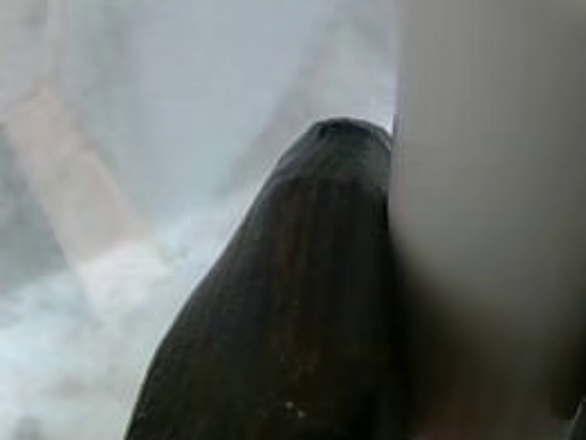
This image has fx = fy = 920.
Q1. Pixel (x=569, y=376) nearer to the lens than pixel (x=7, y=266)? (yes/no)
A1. Yes

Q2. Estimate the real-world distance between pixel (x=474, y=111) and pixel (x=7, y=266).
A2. 28.3 inches

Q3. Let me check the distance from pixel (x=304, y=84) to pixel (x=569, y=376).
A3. 24.1 inches

